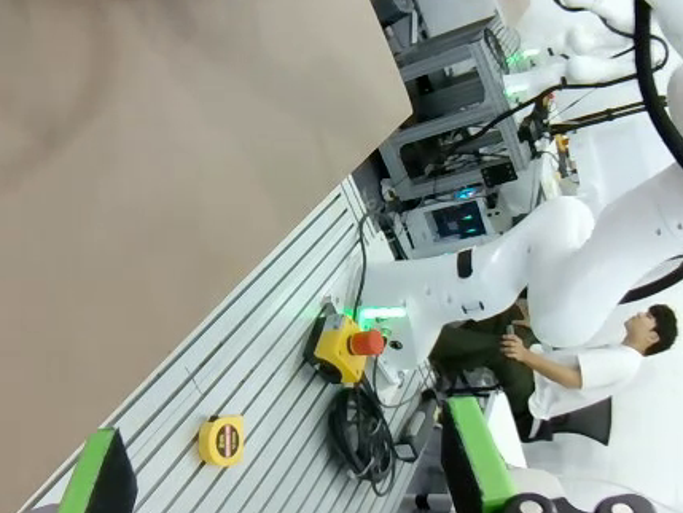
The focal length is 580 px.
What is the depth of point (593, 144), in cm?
308.7
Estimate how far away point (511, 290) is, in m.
0.83
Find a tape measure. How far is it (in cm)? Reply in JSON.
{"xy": [220, 437], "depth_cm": 66.6}
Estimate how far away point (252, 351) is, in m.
0.77
